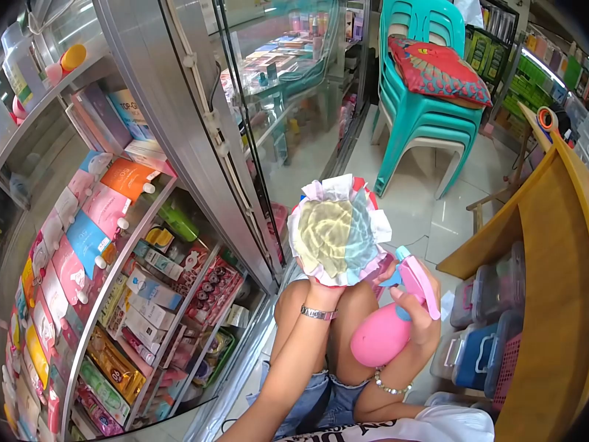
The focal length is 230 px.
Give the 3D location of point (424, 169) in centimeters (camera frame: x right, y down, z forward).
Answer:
(73.5, -29.0, 110.5)

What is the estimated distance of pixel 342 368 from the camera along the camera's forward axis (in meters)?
0.37

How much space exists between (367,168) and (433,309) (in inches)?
41.25

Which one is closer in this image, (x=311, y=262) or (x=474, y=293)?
(x=311, y=262)

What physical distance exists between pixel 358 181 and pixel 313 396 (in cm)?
37.9

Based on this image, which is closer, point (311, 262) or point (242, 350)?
point (311, 262)

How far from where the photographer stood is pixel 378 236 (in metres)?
0.31

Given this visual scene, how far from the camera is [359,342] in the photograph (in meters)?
0.29

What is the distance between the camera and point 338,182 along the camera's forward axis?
323 millimetres

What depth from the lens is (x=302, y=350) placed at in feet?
1.00

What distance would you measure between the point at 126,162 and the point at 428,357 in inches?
21.63

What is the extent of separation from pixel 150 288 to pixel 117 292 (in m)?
0.19

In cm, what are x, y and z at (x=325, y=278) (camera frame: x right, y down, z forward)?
(4.2, 7.8, 30.0)

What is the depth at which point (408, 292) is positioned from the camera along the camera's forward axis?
221mm

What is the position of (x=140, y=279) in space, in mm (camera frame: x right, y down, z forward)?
(-241, 91, 285)

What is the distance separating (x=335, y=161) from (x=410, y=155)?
1.577 ft

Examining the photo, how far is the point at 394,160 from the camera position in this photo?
798 millimetres

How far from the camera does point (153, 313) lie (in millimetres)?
343

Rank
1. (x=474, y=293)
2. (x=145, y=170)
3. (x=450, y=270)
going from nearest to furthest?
(x=145, y=170), (x=474, y=293), (x=450, y=270)

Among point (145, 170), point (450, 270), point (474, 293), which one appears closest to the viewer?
point (145, 170)

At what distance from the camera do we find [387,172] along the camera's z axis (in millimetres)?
860

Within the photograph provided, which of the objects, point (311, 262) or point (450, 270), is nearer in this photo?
point (311, 262)

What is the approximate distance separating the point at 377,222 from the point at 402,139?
559 mm
